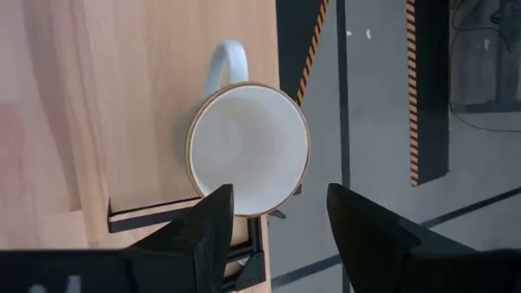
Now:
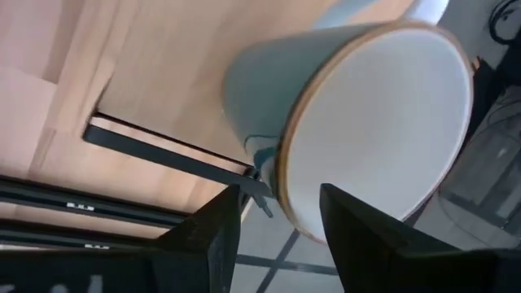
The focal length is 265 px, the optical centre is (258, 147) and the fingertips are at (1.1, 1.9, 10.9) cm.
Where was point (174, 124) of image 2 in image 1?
[160, 194]
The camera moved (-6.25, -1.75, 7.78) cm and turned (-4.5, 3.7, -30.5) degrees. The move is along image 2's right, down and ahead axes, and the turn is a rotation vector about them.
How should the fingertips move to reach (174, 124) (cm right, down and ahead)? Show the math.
Same point in image 1: (160, 194)
Lens distortion: small
Without the rotation = (160, 194) rotated by (4.5, -3.7, 30.5) degrees = (136, 113)
Shift in x = 136 − 174 = -38 px
Pixels from centre = 136 − 258 = -122 px
Depth = (focal length × move right − pixels from centre × move ahead) / shift = (265 × (-6.25) − (-122) × 7.78) / (-38) = (-1656.25 − (-949.16)) / (-38) = -707.09 / (-38) = 18.6 cm
Right of the camera = (x − centre x) × depth / focal length = (174 − 258) × 18.6 / 265 = -5.9 cm
Down from the camera = (y − centre y) × depth / focal length = (124 − 147) × 18.6 / 265 = -1.6 cm
From the fingertips = (right, down, depth) − fingertips = (-5.9, -1.6, 18.6) − (1.1, 1.9, 10.9) = (-7.0, -3.5, 7.7) cm
Between the fingers? no
